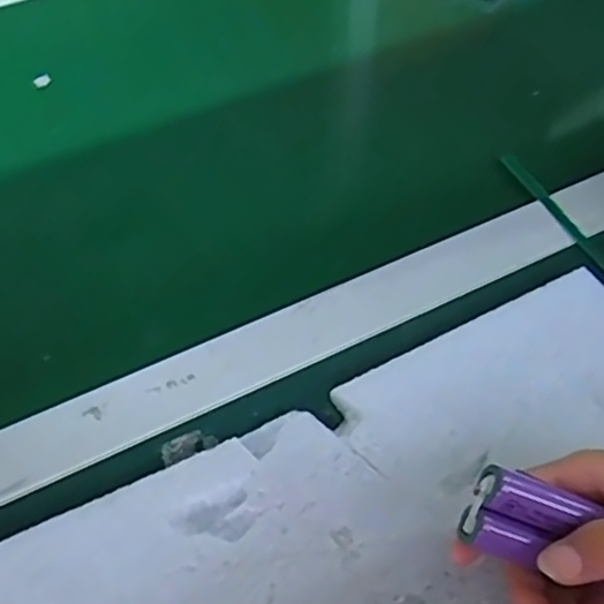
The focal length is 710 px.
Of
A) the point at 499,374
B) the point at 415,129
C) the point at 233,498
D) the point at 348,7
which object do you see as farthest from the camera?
the point at 348,7

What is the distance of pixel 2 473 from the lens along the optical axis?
36.2 centimetres

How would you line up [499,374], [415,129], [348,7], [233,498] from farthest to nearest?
[348,7], [415,129], [499,374], [233,498]

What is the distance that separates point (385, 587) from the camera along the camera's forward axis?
0.330 metres

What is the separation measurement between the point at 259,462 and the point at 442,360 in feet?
0.385

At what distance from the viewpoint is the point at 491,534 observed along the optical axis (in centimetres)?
29.7

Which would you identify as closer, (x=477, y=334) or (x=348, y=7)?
(x=477, y=334)

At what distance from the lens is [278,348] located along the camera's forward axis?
0.414m

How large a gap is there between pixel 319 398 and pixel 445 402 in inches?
2.66

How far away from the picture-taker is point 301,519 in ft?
1.135

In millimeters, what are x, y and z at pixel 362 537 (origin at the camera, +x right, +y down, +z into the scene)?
(29, 113, 342)

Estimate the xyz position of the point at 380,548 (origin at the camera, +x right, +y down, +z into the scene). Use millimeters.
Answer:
(38, 117, 339)

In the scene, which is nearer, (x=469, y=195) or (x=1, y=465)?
(x=1, y=465)

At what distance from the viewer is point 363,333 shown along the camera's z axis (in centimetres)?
42.3

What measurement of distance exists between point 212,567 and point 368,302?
0.584 ft

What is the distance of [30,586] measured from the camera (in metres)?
0.319

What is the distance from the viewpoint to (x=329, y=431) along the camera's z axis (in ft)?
1.217

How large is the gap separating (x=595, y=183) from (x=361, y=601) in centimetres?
33.0

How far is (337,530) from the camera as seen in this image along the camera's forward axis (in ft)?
1.127

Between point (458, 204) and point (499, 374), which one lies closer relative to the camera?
point (499, 374)

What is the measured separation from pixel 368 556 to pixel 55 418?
0.182 meters

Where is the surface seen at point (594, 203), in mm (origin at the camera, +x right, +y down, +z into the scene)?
(197, -66, 485)

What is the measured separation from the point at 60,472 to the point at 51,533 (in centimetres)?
4.0
